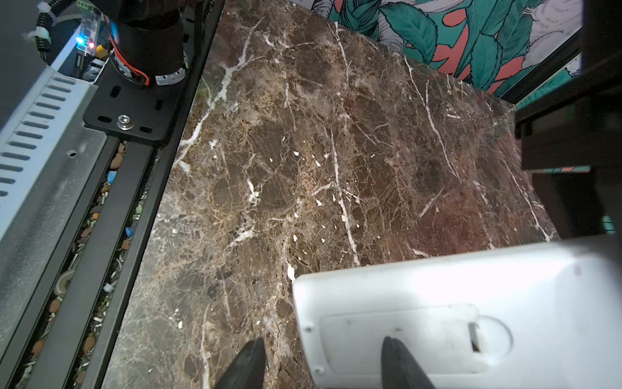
Less than 200 mm from the camera: is that where pixel (x=452, y=160) is?
No.

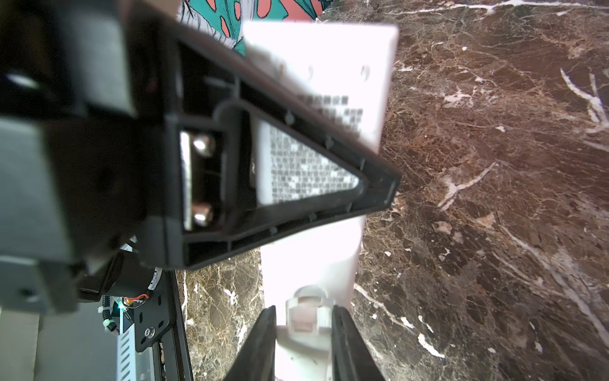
Less than 200 mm from the camera: is that where pixel (x=267, y=263) is?
Yes.

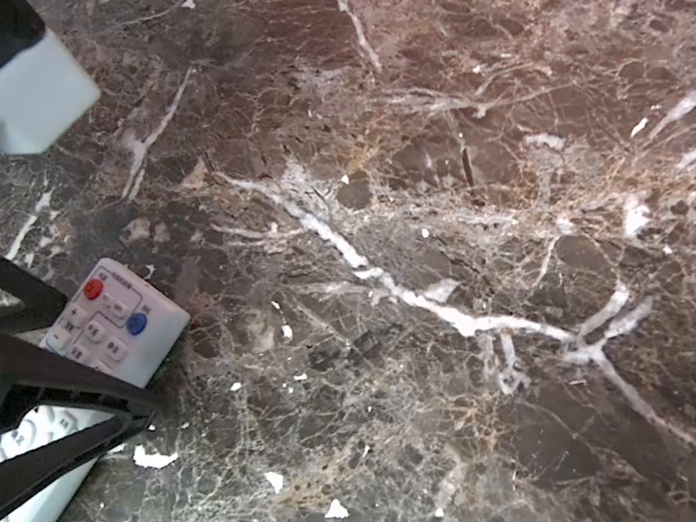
Less than 300 mm from the camera: is that where pixel (x=334, y=420) is?
Yes.

